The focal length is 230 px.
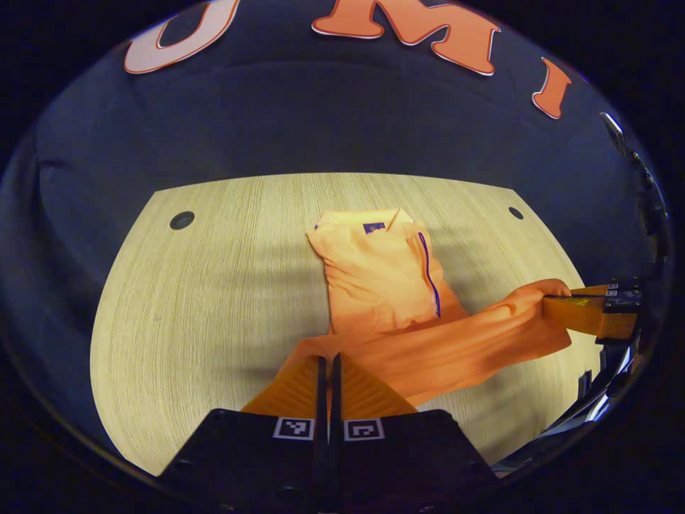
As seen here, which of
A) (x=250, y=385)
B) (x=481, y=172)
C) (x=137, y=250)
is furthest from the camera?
(x=481, y=172)

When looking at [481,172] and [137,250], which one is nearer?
[137,250]

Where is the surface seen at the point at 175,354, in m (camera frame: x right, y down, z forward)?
(-0.229, 0.152, 0.224)

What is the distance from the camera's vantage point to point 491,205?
0.559 m

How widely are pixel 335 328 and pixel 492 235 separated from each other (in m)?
0.446

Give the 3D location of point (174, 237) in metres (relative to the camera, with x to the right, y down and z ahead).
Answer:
(-0.344, -0.049, 0.375)

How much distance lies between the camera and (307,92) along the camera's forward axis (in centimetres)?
31.6

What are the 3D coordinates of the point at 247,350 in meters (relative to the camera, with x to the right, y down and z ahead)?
(-0.120, 0.134, 0.249)

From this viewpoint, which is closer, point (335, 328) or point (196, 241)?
point (335, 328)

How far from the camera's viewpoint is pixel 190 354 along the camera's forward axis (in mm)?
230

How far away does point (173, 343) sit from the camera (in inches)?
9.24

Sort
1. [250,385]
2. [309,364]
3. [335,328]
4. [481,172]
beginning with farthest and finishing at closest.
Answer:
[481,172], [335,328], [250,385], [309,364]

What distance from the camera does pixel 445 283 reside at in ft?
1.130

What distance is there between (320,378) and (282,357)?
168 millimetres

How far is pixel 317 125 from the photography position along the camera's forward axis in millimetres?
389

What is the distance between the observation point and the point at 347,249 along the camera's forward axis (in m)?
0.372

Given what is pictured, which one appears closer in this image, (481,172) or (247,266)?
(247,266)

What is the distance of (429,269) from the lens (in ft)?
1.162

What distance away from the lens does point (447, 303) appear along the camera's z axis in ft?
1.045

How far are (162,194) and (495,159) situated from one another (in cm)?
96.6

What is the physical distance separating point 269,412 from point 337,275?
268mm

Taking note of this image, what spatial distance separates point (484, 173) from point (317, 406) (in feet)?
2.467

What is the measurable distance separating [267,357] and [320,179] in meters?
0.473
